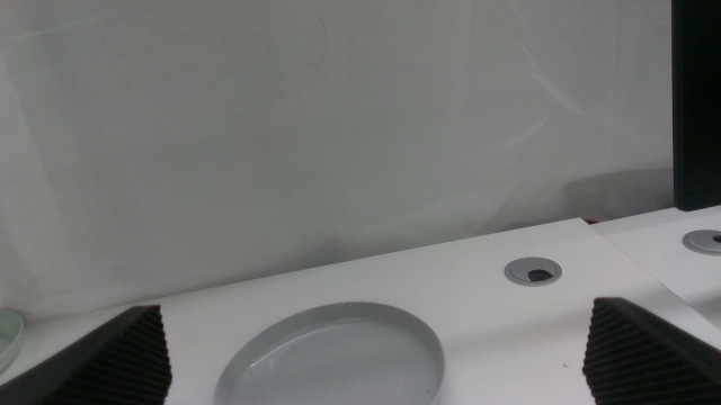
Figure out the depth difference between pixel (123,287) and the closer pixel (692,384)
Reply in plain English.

That's about 20.7 inches.

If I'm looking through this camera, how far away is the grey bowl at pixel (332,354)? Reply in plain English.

Its depth is about 18.0 inches.

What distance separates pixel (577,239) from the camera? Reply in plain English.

It's roughly 23.4 inches from the lens.

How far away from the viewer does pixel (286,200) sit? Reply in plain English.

Roughly 23.8 inches from the viewpoint.

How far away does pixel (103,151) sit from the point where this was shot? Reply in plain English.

I'd estimate 21.7 inches.

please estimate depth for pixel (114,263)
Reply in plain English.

About 23.6 inches from the camera.

